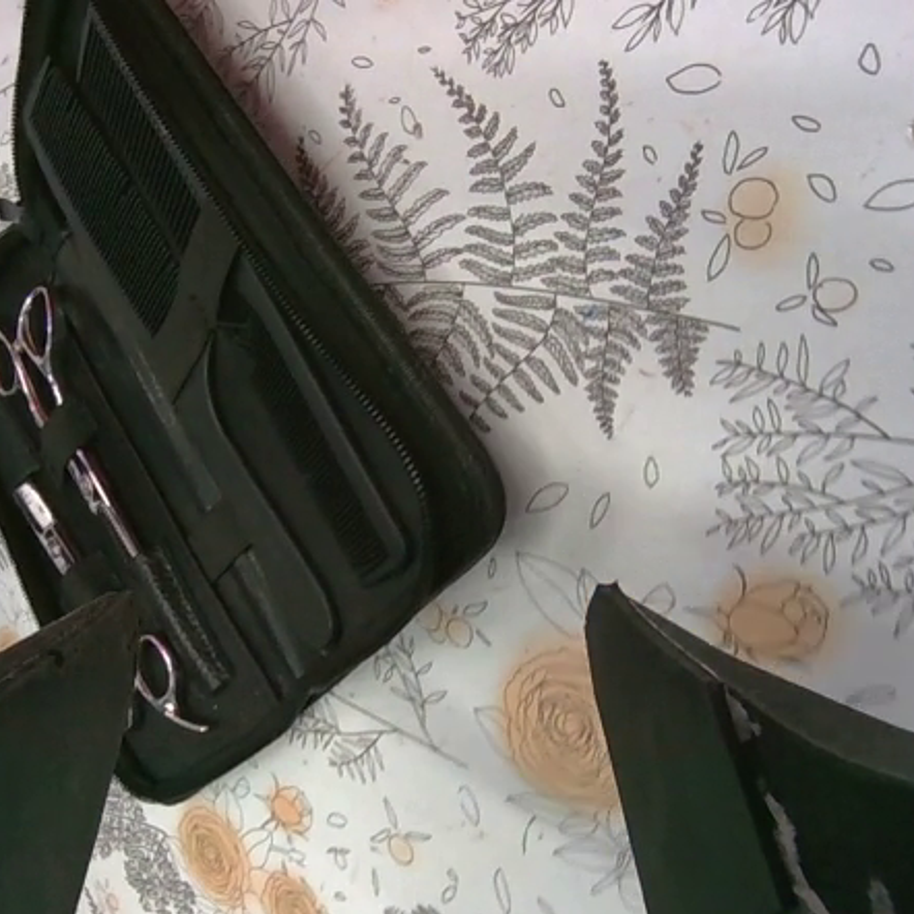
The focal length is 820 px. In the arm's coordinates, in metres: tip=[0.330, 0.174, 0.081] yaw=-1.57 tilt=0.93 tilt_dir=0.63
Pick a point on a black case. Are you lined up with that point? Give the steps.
Black case: at (302, 486)
Where the gripper would land, going straight down: (484, 566)
Offset right in the picture: about -0.059 m
Offset up in the picture: about 0.012 m
Picture right, in the arm's axes = (cos(yaw), sin(yaw)) = (cos(-1.57), sin(-1.57)) = (0.001, -1.000)
Picture up, in the arm's axes = (-sin(yaw), cos(yaw)) = (1.000, 0.001)
Move = offset right * picture right + offset up * picture up = -0.059 * (0.001, -1.000) + 0.012 * (1.000, 0.001) = (0.012, 0.059) m
New position = tip + move = (0.330, 0.174) + (0.012, 0.059) = (0.342, 0.233) m
Distance to move = sqrt(0.012^2 + 0.059^2) = 0.060 m
Lined up (within 0.02 m)? 0.060 >= 0.02, so no
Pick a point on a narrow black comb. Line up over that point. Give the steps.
Narrow black comb: at (92, 185)
Where the gripper would land, going straight down: (484, 566)
Offset right in the picture: about -0.148 m
Offset up in the picture: about 0.101 m
Picture right, in the arm's axes = (cos(yaw), sin(yaw)) = (cos(-1.57), sin(-1.57)) = (0.001, -1.000)
Picture up, in the arm's axes = (-sin(yaw), cos(yaw)) = (1.000, 0.001)
Move = offset right * picture right + offset up * picture up = -0.148 * (0.001, -1.000) + 0.101 * (1.000, 0.001) = (0.101, 0.148) m
New position = tip + move = (0.330, 0.174) + (0.101, 0.148) = (0.431, 0.322) m
Distance to move = sqrt(0.101^2 + 0.148^2) = 0.179 m
Lined up before moving (within 0.02 m)? 0.179 >= 0.02, so no
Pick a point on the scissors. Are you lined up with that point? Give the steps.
Scissors: at (19, 356)
Where the gripper would land, going straight down: (484, 566)
Offset right in the picture: about -0.212 m
Offset up in the picture: about 0.048 m
Picture right, in the arm's axes = (cos(yaw), sin(yaw)) = (cos(-1.57), sin(-1.57)) = (0.001, -1.000)
Picture up, in the arm's axes = (-sin(yaw), cos(yaw)) = (1.000, 0.001)
Move = offset right * picture right + offset up * picture up = -0.212 * (0.001, -1.000) + 0.048 * (1.000, 0.001) = (0.048, 0.212) m
New position = tip + move = (0.330, 0.174) + (0.048, 0.212) = (0.378, 0.386) m
Distance to move = sqrt(0.048^2 + 0.212^2) = 0.217 m
Lined up (within 0.02 m)? 0.217 >= 0.02, so no
